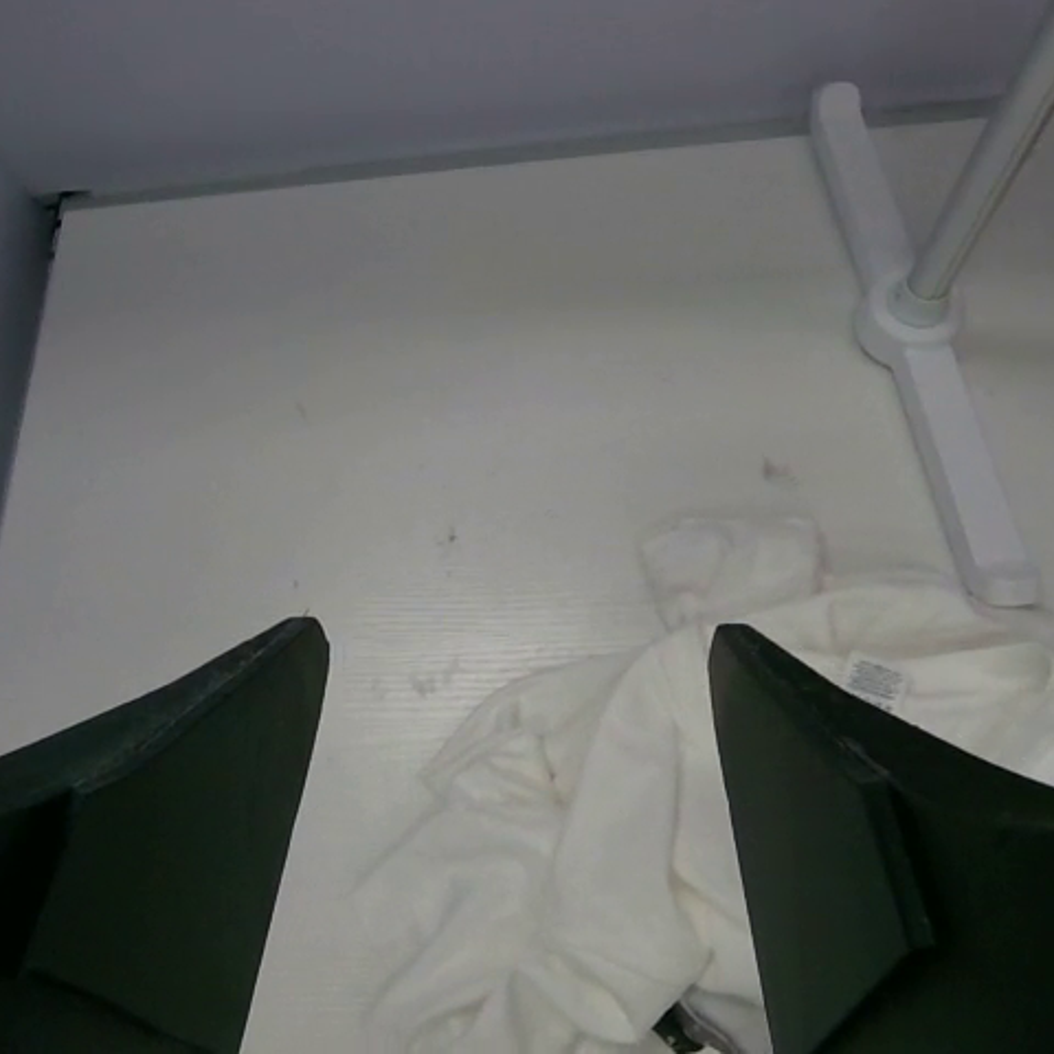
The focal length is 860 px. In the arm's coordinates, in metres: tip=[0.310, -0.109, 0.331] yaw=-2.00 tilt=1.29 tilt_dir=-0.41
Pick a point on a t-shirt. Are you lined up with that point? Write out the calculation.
T-shirt: pixel (620, 813)
Where the gripper would land, going straight down: (574, 810)
Gap right in the image ≈ 0.021 m
Gap up in the image ≈ -0.002 m
Image right, in the arm's axes = (cos(yaw), sin(yaw)) = (cos(-2.00), sin(-2.00)) = (-0.416, -0.909)
Image up, in the arm's axes = (-sin(yaw), cos(yaw)) = (0.909, -0.416)
Move = gap right · image right + gap up · image up = 0.021 · (-0.416, -0.909) + (-0.002) · (0.909, -0.416) = (-0.011, -0.018) m
New position = tip + move = (0.310, -0.109) + (-0.011, -0.018) = (0.299, -0.127) m
Distance to move = √((-0.011)² + (-0.018)²) = 0.021 m
Lined up (within 0.02 m)? 0.021 ≥ 0.02, so no
